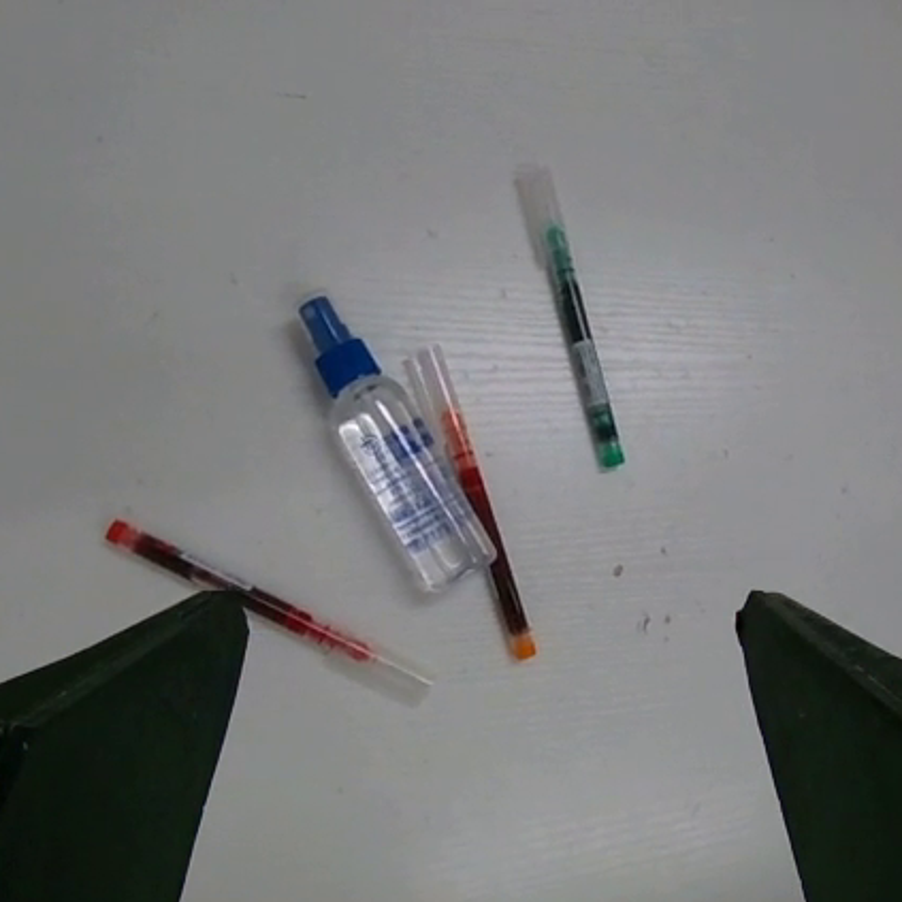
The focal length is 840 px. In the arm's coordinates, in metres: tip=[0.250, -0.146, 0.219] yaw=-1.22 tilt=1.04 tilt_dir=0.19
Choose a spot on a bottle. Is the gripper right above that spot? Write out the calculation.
Bottle: pixel (425, 510)
Where the gripper would land: (378, 618)
Error right in the image ≈ 0.016 m
Error up in the image ≈ 0.043 m
Image right, in the arm's axes = (cos(yaw), sin(yaw)) = (cos(-1.22), sin(-1.22)) = (0.344, -0.939)
Image up, in the arm's axes = (-sin(yaw), cos(yaw)) = (0.939, 0.344)
Move = error right × image right + error up × image up = 0.016 × (0.344, -0.939) + 0.043 × (0.939, 0.344) = (0.046, 0.000) m
Goal = tip + move = (0.250, -0.146) + (0.046, 0.000) = (0.296, -0.146) m
Length of the move = √(0.046² + 0.000²) = 0.046 m
Lined up (within 0.02 m)? 0.046 ≥ 0.02, so no
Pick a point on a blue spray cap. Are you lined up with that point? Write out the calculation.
Blue spray cap: pixel (344, 361)
Where the gripper would land: (378, 618)
Error right in the image ≈ -0.018 m
Error up in the image ≈ 0.101 m
Image right, in the arm's axes = (cos(yaw), sin(yaw)) = (cos(-1.22), sin(-1.22)) = (0.344, -0.939)
Image up, in the arm's axes = (-sin(yaw), cos(yaw)) = (0.939, 0.344)
Move = error right × image right + error up × image up = -0.018 × (0.344, -0.939) + 0.101 × (0.939, 0.344) = (0.089, 0.052) m
Goal = tip + move = (0.250, -0.146) + (0.089, 0.052) = (0.339, -0.094) m
Length of the move = √(0.089² + 0.052²) = 0.103 m
Lined up (within 0.02 m)? 0.103 ≥ 0.02, so no
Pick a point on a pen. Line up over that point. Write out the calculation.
Pen: pixel (534, 180)
Where the gripper would land: (378, 618)
Error right in the image ≈ 0.066 m
Error up in the image ≈ 0.201 m
Image right, in the arm's axes = (cos(yaw), sin(yaw)) = (cos(-1.22), sin(-1.22)) = (0.344, -0.939)
Image up, in the arm's axes = (-sin(yaw), cos(yaw)) = (0.939, 0.344)
Move = error right × image right + error up × image up = 0.066 × (0.344, -0.939) + 0.201 × (0.939, 0.344) = (0.211, 0.007) m
Goal = tip + move = (0.250, -0.146) + (0.211, 0.007) = (0.461, -0.139) m
Length of the move = √(0.211² + 0.007²) = 0.211 m
Lined up already (within 0.02 m)? 0.211 ≥ 0.02, so no
